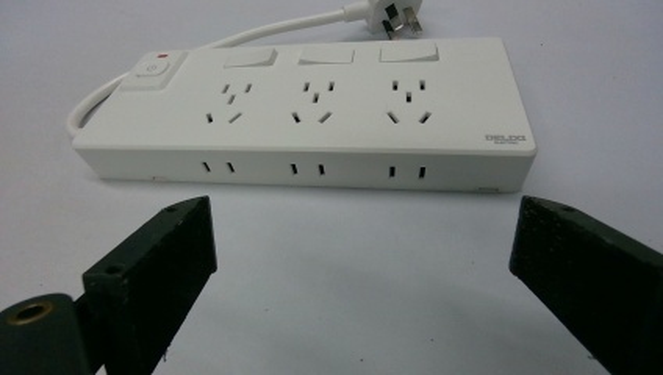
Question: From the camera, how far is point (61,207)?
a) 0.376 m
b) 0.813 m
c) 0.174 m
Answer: c

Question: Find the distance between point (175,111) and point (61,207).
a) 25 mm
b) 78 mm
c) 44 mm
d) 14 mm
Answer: b

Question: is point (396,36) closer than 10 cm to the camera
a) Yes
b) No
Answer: b

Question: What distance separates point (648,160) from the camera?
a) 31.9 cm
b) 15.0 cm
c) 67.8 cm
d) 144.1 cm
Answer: b

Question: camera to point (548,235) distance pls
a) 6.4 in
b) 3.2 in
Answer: b

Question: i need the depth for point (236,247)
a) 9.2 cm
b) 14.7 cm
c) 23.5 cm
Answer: b

